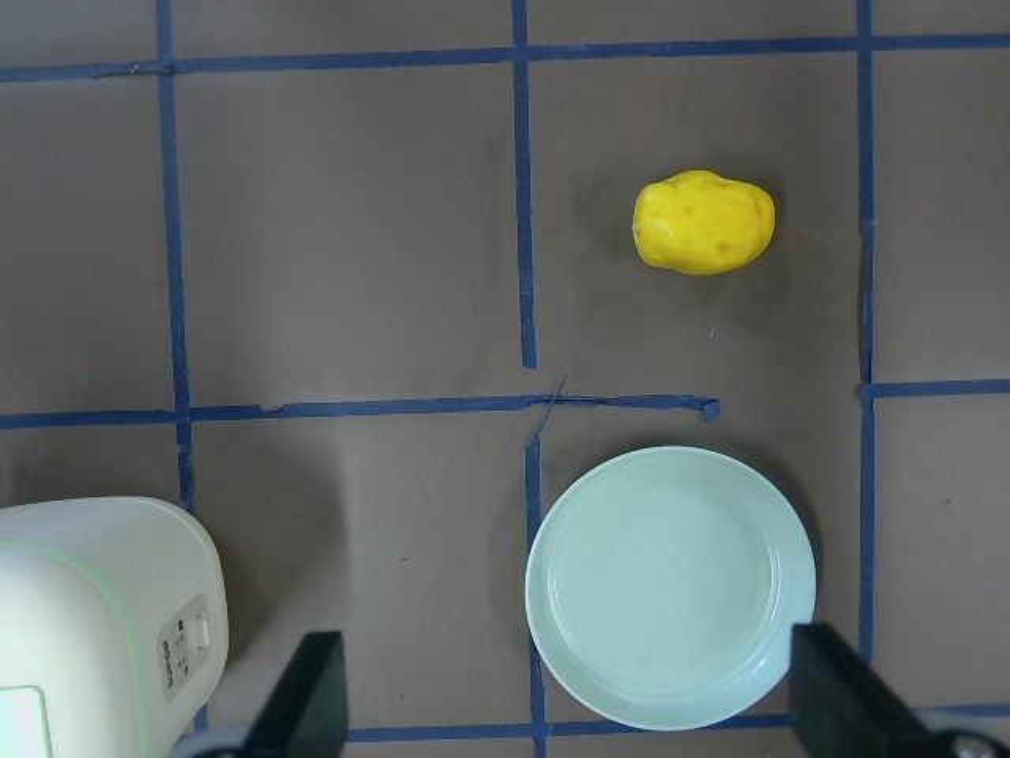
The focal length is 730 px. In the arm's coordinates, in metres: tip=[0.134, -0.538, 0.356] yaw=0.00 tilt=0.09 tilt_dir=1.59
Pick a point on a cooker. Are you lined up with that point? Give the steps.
Cooker: pixel (95, 616)
Spot straight below the gripper: (528, 457)
Offset right in the image ≈ -0.218 m
Offset up in the image ≈ -0.056 m
Image right, in the arm's axes = (cos(yaw), sin(yaw)) = (cos(0.00), sin(0.00)) = (1.000, 0.000)
Image up, in the arm's axes = (-sin(yaw), cos(yaw)) = (0.000, 1.000)
Move = offset right × image right + offset up × image up = -0.218 × (1.000, 0.000) + (-0.056) × (0.000, 1.000) = (-0.218, -0.056) m
Goal = tip + move = (0.134, -0.538) + (-0.218, -0.056) = (-0.084, -0.594) m
Length of the move = √((-0.218)² + (-0.056)²) = 0.225 m
Lined up (within 0.02 m)? 0.225 ≥ 0.02, so no
